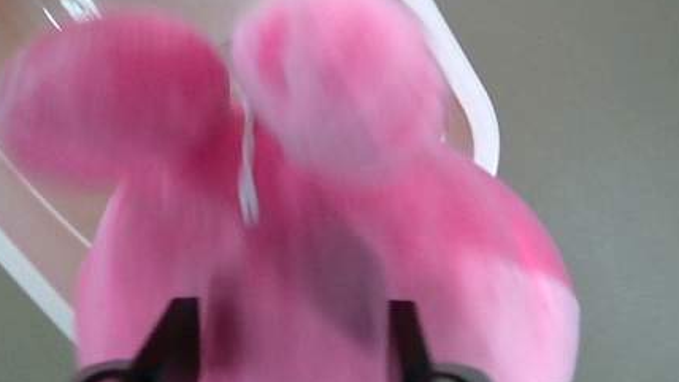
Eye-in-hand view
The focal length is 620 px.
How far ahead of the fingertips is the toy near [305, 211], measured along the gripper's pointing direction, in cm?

Along the tool axis, the toy near [305, 211] sits beyond the tool tip by 0.7 centimeters.

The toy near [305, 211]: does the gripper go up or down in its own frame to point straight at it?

In gripper coordinates, pointing straight at the toy near [305, 211] requires the gripper to move up.

